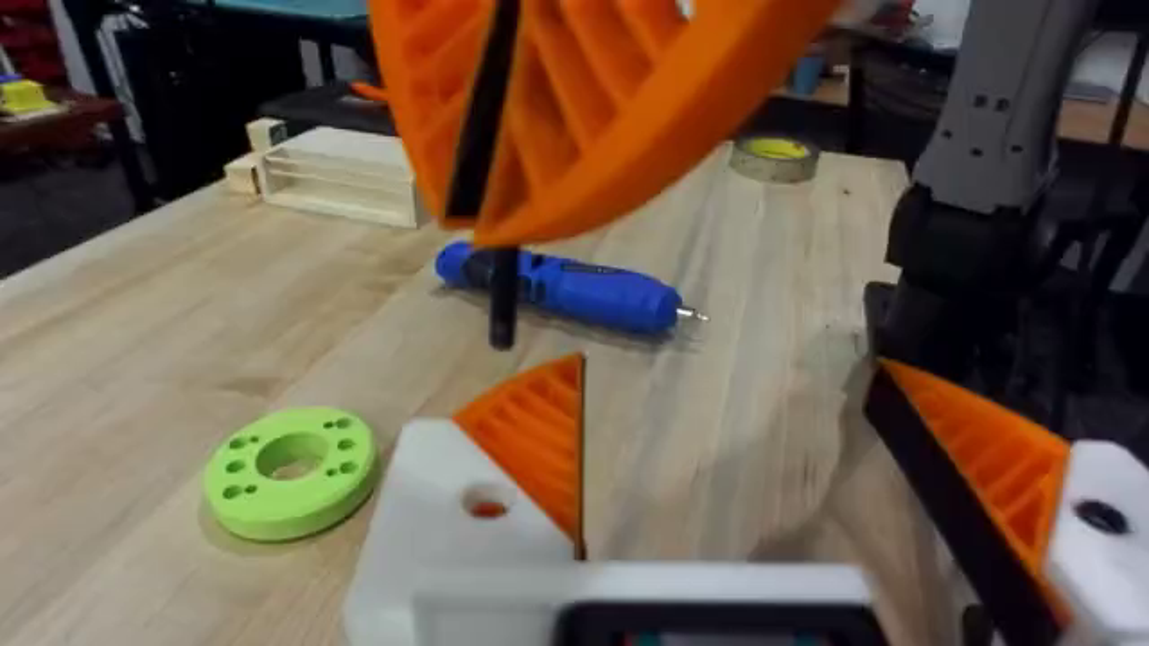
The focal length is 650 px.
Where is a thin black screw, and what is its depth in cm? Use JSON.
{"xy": [503, 295], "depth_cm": 12.0}
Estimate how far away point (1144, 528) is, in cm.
13.3
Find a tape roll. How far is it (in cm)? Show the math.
Pixel: (774, 160)
Edges: (731, 159), (817, 159)
Size in the image = 817 - 731 = 86 px
Real size ~ 10.4 cm
Distance = focal length * real size / size in the image = 650 * 10.4 / 86 = 78.6 cm
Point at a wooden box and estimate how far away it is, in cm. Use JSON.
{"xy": [342, 174], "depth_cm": 66.6}
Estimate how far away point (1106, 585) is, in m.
0.121
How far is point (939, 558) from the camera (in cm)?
34.2
